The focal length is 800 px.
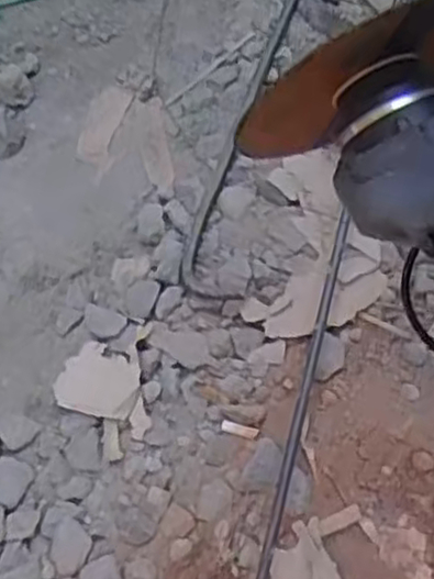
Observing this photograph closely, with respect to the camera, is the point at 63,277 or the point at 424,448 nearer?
the point at 424,448

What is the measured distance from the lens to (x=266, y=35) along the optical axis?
750mm

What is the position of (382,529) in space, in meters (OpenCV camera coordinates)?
(0.115, 0.167, 0.544)

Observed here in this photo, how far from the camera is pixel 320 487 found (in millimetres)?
566

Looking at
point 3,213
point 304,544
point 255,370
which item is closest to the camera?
point 304,544

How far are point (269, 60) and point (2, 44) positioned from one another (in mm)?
245

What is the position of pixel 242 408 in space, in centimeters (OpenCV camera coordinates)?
(1.9, 8.7, 58.5)

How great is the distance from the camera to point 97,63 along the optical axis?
0.734m

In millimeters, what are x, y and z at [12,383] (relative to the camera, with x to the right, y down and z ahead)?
(-154, 72, 623)

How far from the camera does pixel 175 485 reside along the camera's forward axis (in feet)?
1.905

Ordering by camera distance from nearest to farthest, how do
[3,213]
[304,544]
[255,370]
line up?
[304,544], [255,370], [3,213]

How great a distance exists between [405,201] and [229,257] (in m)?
0.409

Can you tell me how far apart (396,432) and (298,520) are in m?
0.095

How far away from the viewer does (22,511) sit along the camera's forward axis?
0.576m

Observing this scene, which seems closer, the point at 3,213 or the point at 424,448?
the point at 424,448

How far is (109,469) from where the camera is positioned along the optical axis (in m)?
0.587

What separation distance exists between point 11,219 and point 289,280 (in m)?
0.233

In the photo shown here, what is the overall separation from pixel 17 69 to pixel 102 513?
392 mm

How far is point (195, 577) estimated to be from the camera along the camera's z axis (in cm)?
54.9

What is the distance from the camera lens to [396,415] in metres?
0.575

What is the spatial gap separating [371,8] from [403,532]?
47.6 cm

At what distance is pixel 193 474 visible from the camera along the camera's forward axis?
1.907ft

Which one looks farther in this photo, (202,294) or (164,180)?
(164,180)
